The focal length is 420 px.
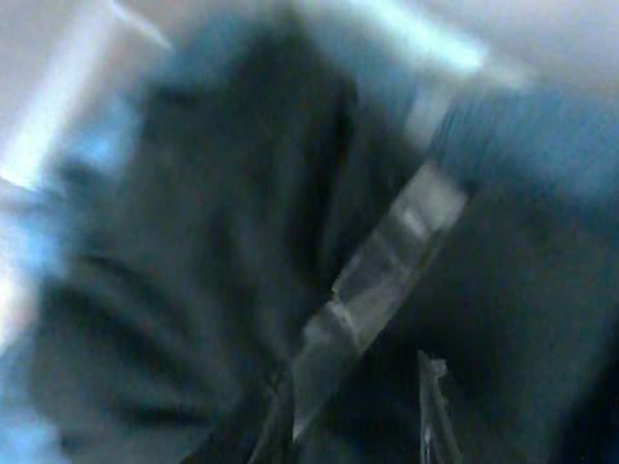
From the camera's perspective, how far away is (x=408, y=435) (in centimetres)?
13.2

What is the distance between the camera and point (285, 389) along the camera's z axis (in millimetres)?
84

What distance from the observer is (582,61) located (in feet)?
0.51

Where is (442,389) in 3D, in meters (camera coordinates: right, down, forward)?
(0.024, 0.029, 0.075)

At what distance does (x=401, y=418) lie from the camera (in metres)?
0.13

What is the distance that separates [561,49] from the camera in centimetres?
15.7

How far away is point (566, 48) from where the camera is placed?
0.16 meters

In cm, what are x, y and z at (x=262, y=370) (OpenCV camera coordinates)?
(-1.6, 4.8, 14.5)

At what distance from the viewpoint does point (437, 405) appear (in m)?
0.07

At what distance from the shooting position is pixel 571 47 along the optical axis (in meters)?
0.15

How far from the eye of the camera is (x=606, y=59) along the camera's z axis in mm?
150
